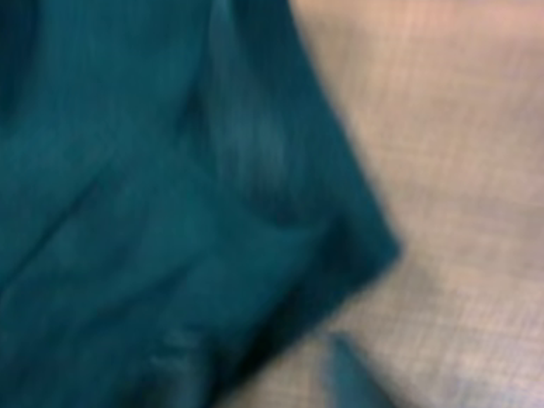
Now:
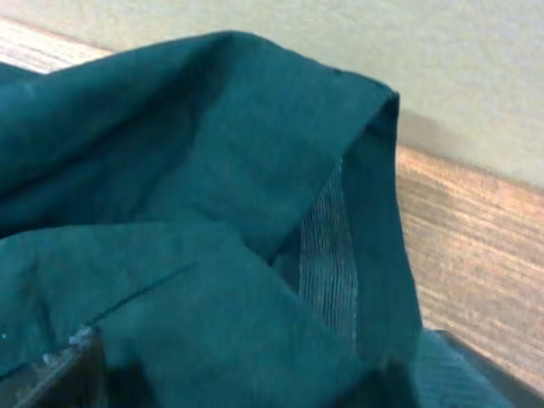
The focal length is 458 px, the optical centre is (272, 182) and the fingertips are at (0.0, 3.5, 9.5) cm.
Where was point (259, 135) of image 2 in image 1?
out of view
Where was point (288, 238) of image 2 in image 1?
[190, 96]
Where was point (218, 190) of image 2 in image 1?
[91, 67]
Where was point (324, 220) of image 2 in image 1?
[220, 70]
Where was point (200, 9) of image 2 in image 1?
out of view
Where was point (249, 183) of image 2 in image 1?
[124, 52]
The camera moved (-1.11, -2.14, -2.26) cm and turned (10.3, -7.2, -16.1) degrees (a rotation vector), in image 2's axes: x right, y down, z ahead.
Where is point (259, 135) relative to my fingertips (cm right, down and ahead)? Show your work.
In image 1: out of view, so can't triangulate
Depth ≈ 17.4 cm
Right of the camera = (x - centre x) × depth / focal length = (259 - 272) × 17.4 / 458 = -0.5 cm
Down from the camera = (y - centre y) × depth / focal length = (135 - 182) × 17.4 / 458 = -1.8 cm
From the fingertips = (right, down, depth) - fingertips = (-0.5, -1.8, 17.4) - (0.0, 3.5, 9.5) = (-0.5, -5.3, 7.9) cm
Between the fingers? no
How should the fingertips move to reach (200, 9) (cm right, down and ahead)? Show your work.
In image 1: out of view, so can't triangulate
Depth ≈ 23.2 cm
Right of the camera = (x - centre x) × depth / focal length = (200 - 272) × 23.2 / 458 = -3.6 cm
Down from the camera = (y - centre y) × depth / focal length = (9 - 182) × 23.2 / 458 = -8.8 cm
From the fingertips = (right, down, depth) - fingertips = (-3.6, -8.8, 23.2) - (0.0, 3.5, 9.5) = (-3.6, -12.3, 13.7) cm
Between the fingers? no
